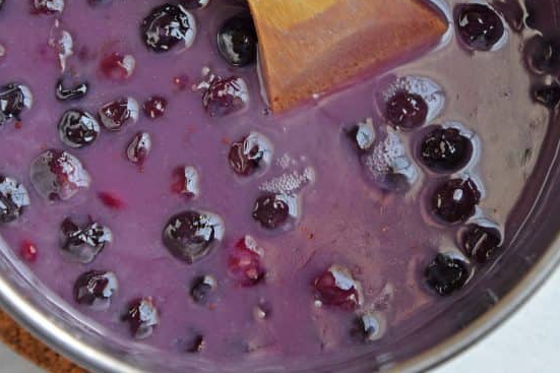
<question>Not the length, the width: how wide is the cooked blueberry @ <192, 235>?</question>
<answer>0.015 m</answer>
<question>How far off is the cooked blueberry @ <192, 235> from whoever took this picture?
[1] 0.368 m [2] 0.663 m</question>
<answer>[1] 0.368 m</answer>
